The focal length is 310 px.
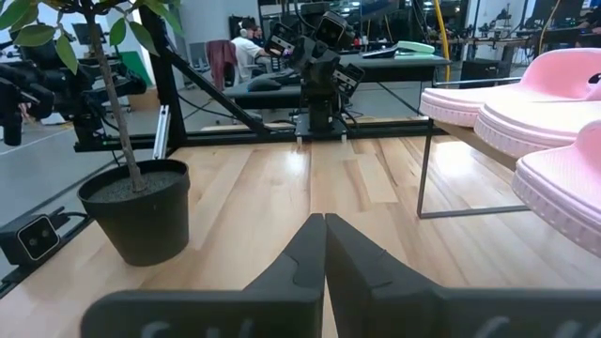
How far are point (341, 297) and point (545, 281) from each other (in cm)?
33.4

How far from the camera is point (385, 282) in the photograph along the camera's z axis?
0.200 feet

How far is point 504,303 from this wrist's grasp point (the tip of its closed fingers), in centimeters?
7.4

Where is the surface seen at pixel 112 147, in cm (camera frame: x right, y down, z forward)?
(-49.4, -6.3, 80.2)

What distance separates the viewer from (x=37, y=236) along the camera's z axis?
1.235ft

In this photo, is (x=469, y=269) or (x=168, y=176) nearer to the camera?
(x=469, y=269)

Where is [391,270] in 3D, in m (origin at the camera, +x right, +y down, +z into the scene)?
(0.020, 0.022, 0.066)

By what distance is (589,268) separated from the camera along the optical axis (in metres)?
0.317

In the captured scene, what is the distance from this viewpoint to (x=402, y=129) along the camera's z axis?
0.753 m

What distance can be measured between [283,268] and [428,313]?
34mm

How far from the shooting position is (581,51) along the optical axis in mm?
286

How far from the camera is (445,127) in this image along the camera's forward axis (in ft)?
1.032

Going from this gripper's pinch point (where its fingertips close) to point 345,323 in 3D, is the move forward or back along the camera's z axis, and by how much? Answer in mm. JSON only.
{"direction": "back", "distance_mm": 30}

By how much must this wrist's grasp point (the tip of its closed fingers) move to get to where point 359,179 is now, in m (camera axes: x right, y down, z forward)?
(0.096, -0.004, 0.435)

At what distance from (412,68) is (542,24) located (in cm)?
411.2

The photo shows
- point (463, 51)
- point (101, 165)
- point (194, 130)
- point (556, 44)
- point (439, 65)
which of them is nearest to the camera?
point (101, 165)

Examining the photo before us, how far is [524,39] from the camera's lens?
389.2 centimetres

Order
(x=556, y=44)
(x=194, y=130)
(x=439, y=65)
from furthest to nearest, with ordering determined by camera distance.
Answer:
(x=556, y=44) > (x=439, y=65) > (x=194, y=130)

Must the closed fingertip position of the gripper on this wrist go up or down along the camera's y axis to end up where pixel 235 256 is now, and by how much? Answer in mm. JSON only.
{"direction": "down", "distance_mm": 86}

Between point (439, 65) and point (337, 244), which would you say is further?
point (439, 65)

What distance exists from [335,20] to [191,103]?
0.431 metres

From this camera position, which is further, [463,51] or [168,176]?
[463,51]

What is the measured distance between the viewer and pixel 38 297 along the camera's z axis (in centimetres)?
33.1

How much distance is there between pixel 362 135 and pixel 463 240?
16.60 inches

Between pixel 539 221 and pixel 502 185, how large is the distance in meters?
0.107

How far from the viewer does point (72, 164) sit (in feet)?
2.416

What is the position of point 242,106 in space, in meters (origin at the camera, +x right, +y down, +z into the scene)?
(-0.204, -0.236, 1.109)
